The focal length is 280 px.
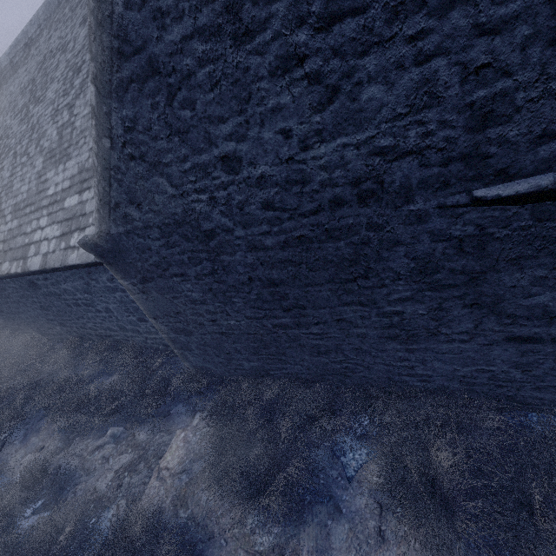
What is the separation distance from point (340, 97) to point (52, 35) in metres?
11.5

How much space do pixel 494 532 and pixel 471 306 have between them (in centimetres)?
205

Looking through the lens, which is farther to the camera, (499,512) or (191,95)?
(499,512)

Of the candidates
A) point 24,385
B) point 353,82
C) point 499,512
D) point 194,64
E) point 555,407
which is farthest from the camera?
point 24,385

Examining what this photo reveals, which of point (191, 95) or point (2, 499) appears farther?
point (2, 499)

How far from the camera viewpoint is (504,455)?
9.45 feet

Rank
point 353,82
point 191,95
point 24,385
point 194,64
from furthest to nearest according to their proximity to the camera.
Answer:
point 24,385
point 191,95
point 194,64
point 353,82

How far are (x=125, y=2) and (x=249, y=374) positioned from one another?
466 centimetres

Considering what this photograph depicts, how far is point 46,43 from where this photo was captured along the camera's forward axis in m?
8.67

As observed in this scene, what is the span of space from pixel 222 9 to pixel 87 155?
5.02 meters

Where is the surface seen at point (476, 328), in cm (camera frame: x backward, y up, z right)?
(-276, -50, 197)

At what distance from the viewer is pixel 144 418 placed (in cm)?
524

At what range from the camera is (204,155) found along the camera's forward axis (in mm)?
2549

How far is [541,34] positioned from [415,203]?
3.51 ft

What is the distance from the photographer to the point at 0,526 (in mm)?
4078

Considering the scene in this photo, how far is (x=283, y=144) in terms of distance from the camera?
7.43 ft

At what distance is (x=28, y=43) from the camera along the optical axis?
9906 millimetres

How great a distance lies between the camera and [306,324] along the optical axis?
3.53m

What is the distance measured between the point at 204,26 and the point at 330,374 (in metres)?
4.00

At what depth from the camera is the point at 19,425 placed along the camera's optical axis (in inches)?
253

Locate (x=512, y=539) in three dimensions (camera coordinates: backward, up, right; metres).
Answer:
(-2.45, -2.31, 2.07)

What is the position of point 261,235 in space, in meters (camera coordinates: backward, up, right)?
(-2.90, 0.44, -0.17)
